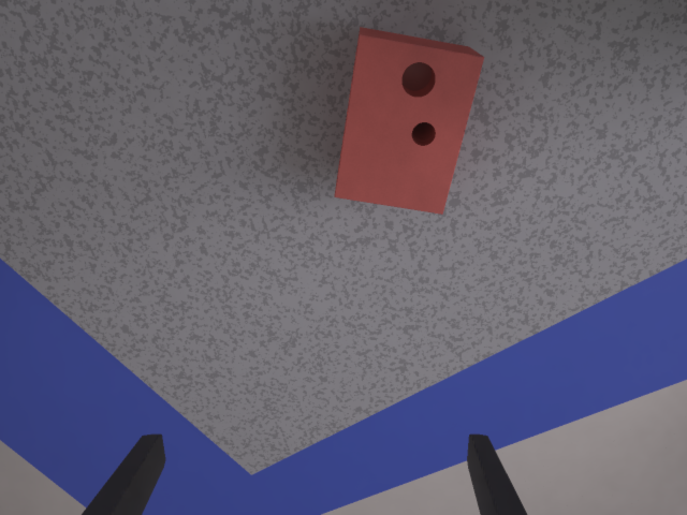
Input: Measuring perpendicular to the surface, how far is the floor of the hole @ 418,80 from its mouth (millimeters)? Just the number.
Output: 18
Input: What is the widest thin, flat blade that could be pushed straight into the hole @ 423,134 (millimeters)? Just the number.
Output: 13
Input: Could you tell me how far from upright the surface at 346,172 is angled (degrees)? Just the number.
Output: 90
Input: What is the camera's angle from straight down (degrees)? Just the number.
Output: 29
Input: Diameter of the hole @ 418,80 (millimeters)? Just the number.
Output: 17
